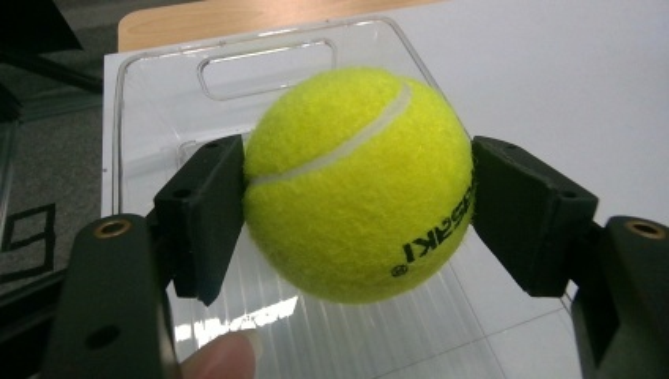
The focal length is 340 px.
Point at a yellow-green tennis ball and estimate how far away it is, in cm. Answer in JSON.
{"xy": [358, 198], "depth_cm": 6.8}
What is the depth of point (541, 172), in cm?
8.0
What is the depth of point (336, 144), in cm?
6.9
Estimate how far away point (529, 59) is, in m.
0.310
